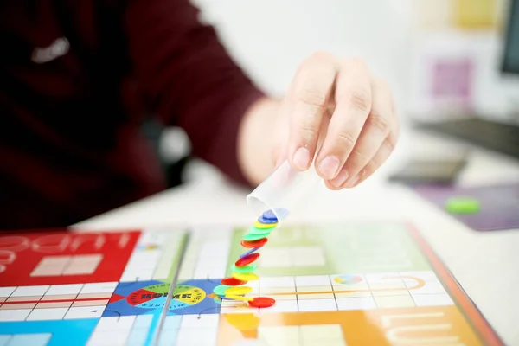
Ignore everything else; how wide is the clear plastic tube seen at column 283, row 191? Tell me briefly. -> 0.028 m or so.
